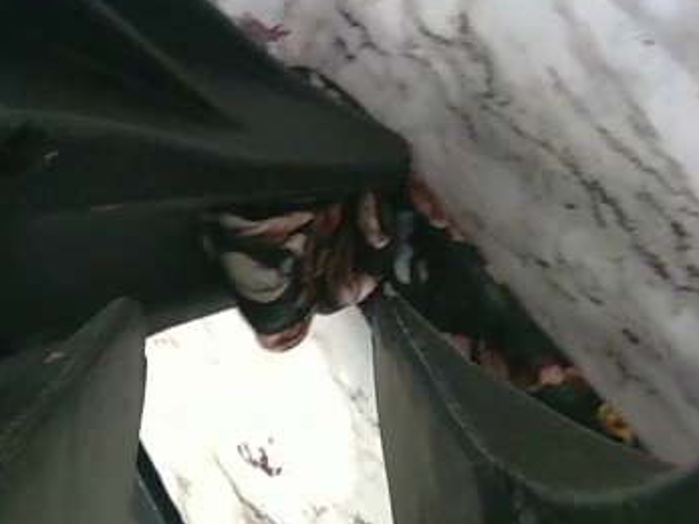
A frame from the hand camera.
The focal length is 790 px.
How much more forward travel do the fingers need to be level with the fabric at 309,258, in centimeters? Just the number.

0.6

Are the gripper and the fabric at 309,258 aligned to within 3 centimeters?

yes

